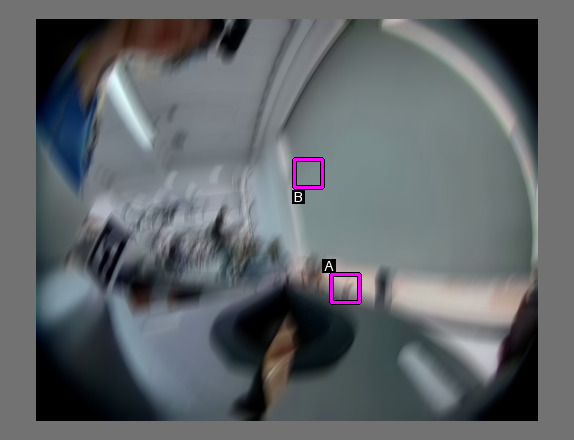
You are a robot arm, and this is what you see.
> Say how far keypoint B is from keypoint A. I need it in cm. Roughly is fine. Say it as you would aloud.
One hundred eight centimetres.
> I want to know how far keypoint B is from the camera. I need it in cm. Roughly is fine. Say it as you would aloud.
One hundred fourteen centimetres.
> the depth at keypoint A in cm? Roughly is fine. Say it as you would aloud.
Seventy-eight centimetres.
